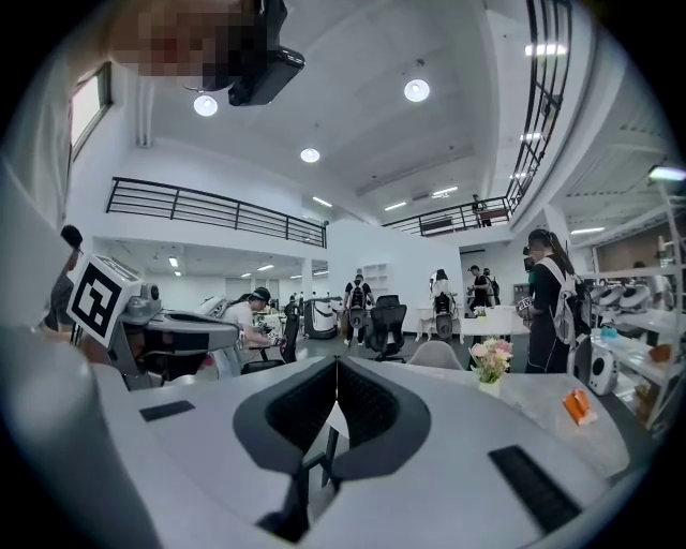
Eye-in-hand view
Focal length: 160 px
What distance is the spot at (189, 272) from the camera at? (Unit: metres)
The camera is separated from the spot at (189, 272) by 4.83 m.
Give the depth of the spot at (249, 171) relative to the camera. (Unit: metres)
The range from the camera to the spot at (249, 171) is 3.83 m.
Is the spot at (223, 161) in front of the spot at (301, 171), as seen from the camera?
Yes
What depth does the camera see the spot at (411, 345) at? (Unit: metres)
In this image, the depth of the spot at (411, 345) is roughly 3.00 m.
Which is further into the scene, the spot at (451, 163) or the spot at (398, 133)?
Comparing the spot at (398, 133) and the spot at (451, 163), the more distant object is the spot at (451, 163).
